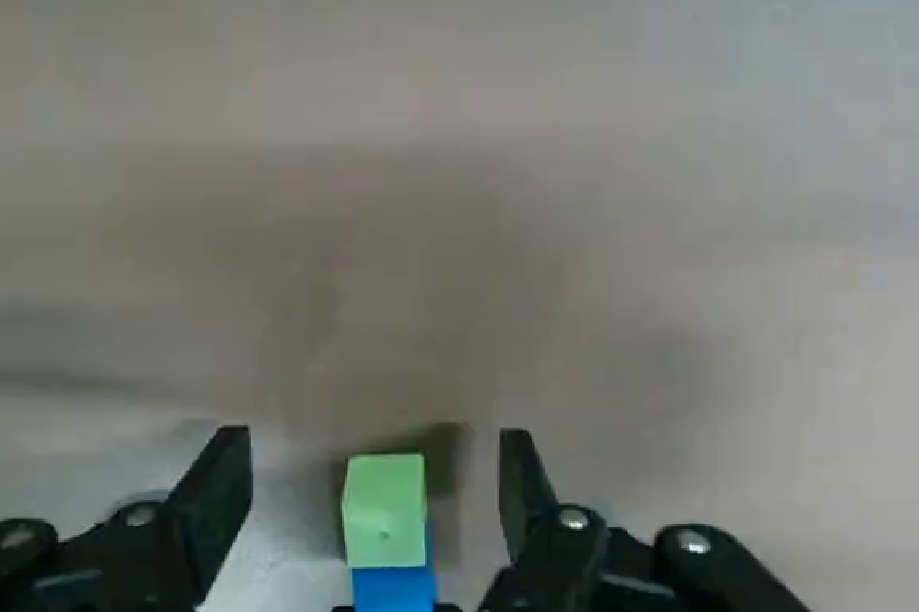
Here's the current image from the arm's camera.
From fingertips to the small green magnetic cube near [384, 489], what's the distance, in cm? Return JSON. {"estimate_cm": 1.1}
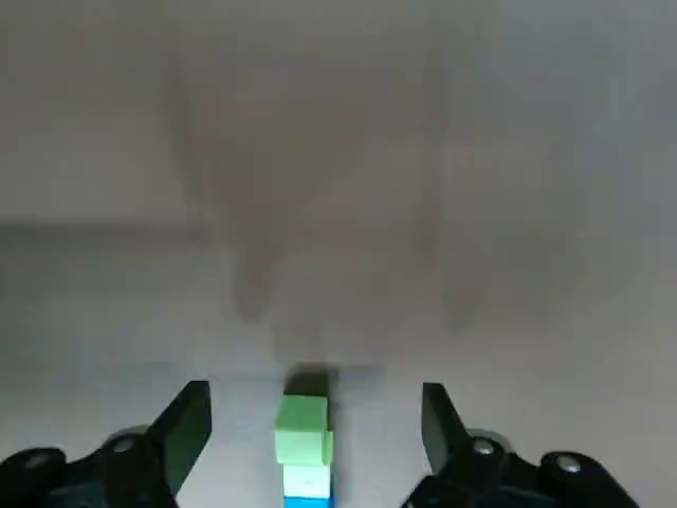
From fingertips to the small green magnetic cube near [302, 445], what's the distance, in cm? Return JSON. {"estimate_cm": 2.3}
